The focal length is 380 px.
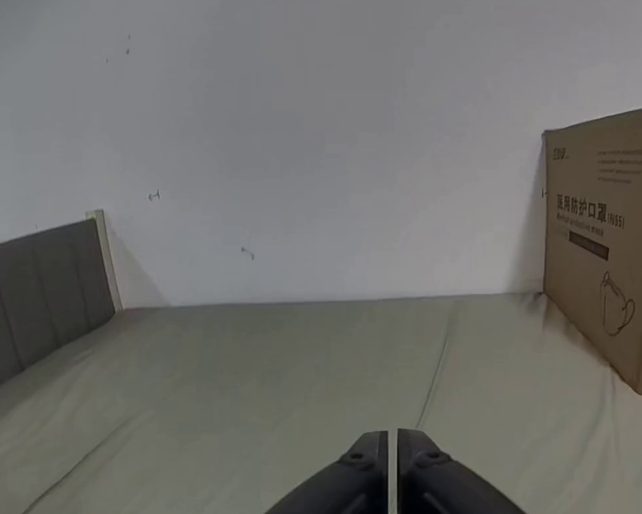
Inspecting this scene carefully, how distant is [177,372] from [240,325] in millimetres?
276

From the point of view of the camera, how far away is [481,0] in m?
0.875

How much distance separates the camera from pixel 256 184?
3.748 feet

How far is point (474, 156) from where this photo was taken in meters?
0.988

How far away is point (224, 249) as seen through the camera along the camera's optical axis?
121.2cm

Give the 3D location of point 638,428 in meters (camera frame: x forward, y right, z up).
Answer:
(0.377, 0.464, -0.256)

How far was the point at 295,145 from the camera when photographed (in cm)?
109.2

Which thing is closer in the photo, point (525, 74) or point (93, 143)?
point (525, 74)

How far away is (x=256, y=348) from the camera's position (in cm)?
86.7

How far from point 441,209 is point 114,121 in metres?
1.183

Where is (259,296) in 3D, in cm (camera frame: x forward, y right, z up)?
(122.2, -20.2, -12.9)

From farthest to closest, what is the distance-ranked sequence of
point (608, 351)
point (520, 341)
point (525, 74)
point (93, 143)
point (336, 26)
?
point (93, 143), point (336, 26), point (525, 74), point (520, 341), point (608, 351)

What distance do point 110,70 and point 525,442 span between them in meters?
1.630

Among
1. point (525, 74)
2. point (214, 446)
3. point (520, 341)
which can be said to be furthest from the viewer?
point (525, 74)

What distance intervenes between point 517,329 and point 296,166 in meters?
0.761

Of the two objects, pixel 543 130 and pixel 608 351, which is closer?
pixel 608 351

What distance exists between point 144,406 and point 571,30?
146.2cm

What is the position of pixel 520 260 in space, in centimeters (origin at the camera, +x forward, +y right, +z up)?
(102.0, 59.7, -0.5)

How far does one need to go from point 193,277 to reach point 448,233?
85.0 cm

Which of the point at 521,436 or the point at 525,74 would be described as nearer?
the point at 521,436

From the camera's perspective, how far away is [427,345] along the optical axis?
778 millimetres

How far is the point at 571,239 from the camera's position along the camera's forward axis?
2.606ft

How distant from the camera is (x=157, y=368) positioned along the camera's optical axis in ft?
2.657
